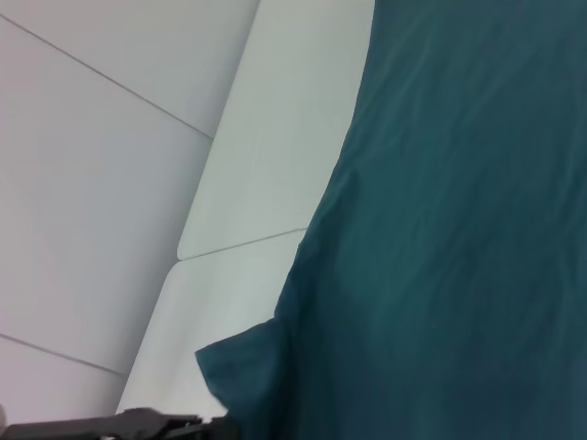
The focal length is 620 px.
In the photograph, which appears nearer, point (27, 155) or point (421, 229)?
point (421, 229)

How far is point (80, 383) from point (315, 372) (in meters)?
0.443

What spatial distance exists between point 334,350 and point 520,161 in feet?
0.679

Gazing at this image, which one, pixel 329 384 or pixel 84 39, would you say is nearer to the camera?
pixel 329 384

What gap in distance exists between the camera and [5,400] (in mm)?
778

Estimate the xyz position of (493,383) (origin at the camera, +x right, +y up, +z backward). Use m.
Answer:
(0.121, -0.099, -0.378)

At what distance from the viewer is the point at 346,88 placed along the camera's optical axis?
69.7 cm

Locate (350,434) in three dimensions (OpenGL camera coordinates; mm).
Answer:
(42, -155, -451)

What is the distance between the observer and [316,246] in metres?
0.589

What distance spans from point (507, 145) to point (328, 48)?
14.99 inches

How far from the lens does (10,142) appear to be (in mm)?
821

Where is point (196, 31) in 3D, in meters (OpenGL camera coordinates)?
(-0.156, 0.303, -1.001)

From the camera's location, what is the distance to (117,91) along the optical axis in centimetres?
91.5

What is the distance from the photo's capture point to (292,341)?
1.810ft

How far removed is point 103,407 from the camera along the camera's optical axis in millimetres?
842

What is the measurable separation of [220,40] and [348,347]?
0.684 m

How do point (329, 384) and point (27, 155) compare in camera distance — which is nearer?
point (329, 384)

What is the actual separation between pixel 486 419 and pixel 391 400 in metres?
0.079

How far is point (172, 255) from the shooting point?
92.3 centimetres

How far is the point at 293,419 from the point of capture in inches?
20.07

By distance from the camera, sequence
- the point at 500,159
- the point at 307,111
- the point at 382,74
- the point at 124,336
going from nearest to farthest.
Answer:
the point at 500,159, the point at 382,74, the point at 307,111, the point at 124,336

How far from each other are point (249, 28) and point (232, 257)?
0.489 metres

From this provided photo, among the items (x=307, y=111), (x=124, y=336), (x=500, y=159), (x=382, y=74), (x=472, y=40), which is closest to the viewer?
(x=500, y=159)
